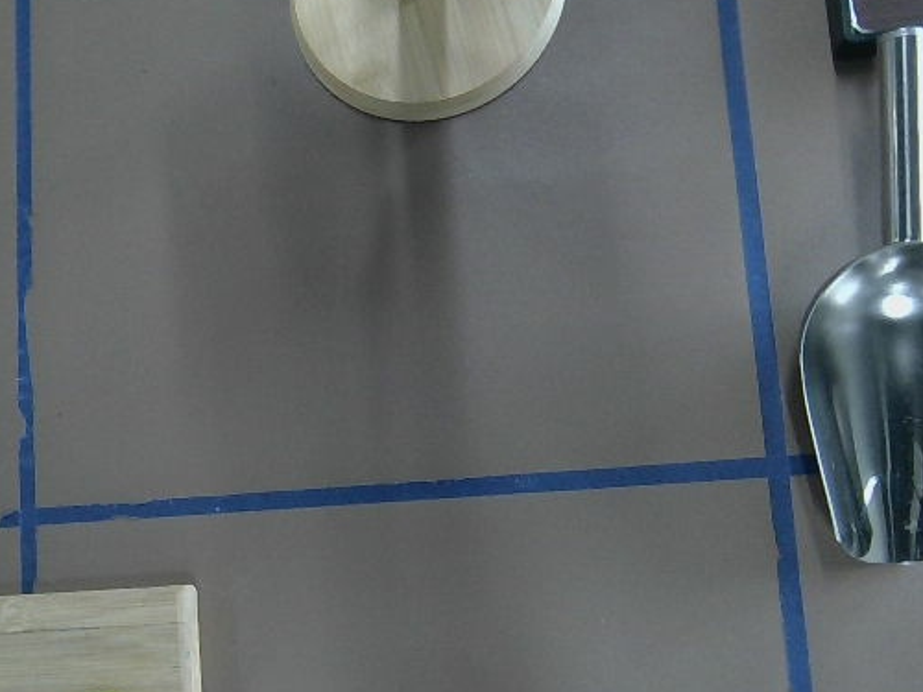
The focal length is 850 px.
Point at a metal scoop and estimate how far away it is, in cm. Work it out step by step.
Location: (887, 331)
Edge pixels: (885, 34), (885, 561)
Size in pixels = 561 − 34 = 527 px
Real size ≈ 23.8 cm
Distance = focal length × real size ÷ size in pixels = 850 × 23.8 ÷ 527 = 38.4 cm
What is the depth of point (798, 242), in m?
0.43
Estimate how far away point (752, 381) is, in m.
0.42
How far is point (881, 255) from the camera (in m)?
0.38
